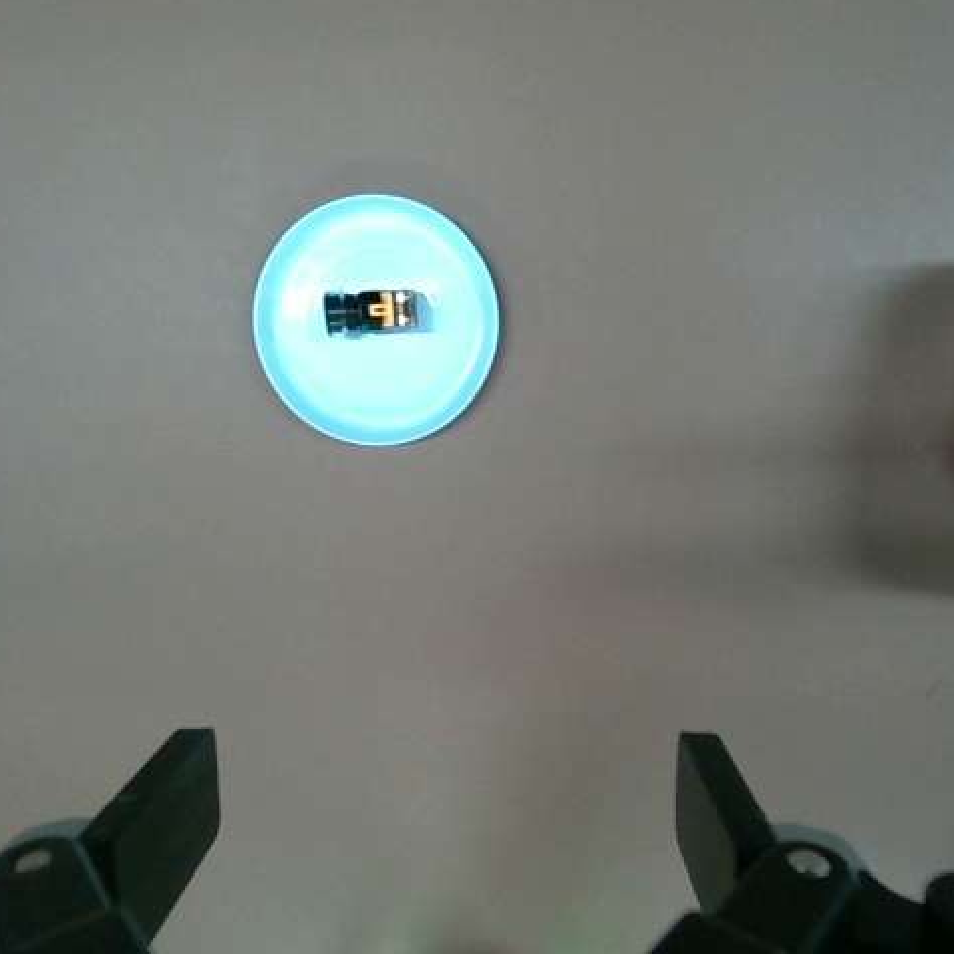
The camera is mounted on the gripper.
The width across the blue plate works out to 7.2 inches.
